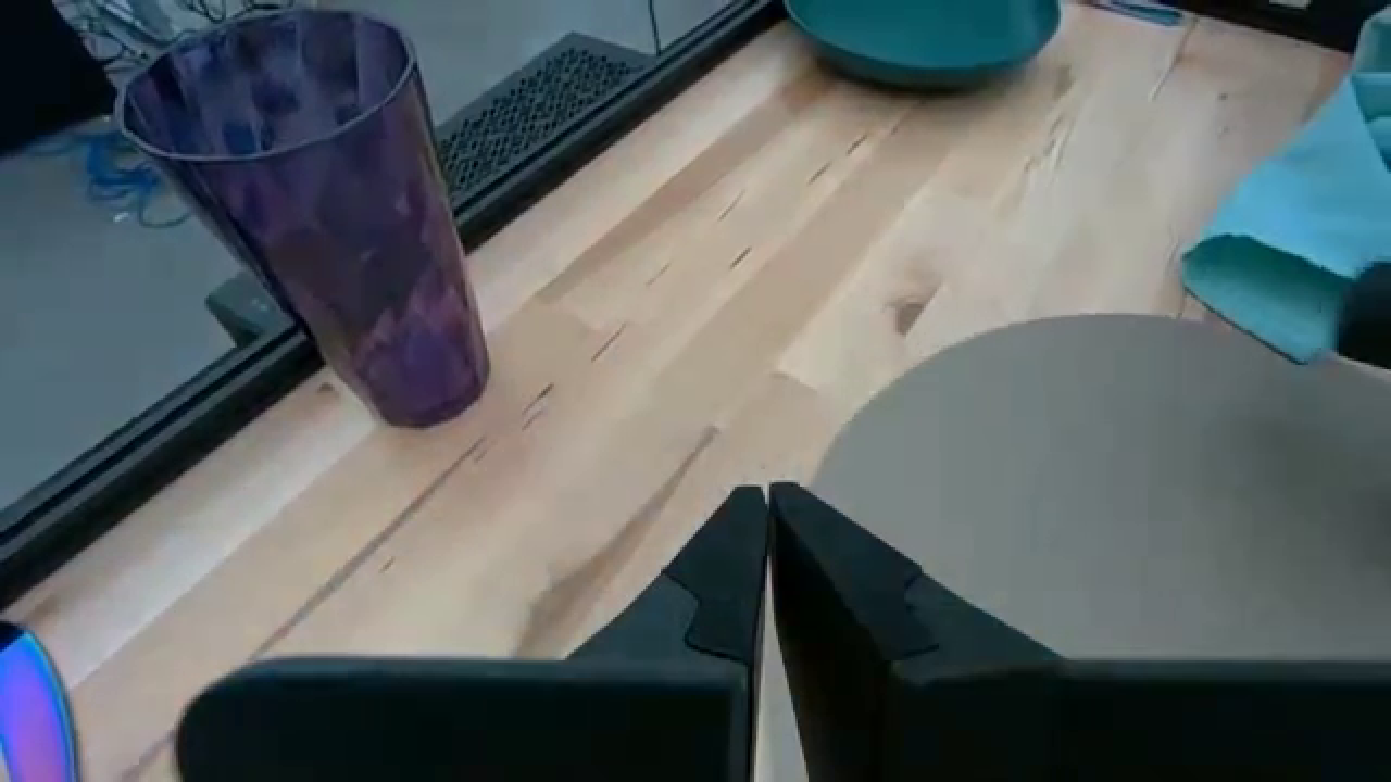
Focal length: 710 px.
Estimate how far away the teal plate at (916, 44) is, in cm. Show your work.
Actual size ≈ 16.1 cm
Edge pixels: (813, 44), (1044, 44)
Size in the image = 1044 - 813 = 231 px
Depth = focal length × actual size / size in the image = 710 × 16.1 / 231 = 49.5 cm
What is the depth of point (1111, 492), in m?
0.309
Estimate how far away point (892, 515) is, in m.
0.303
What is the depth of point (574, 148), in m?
0.433
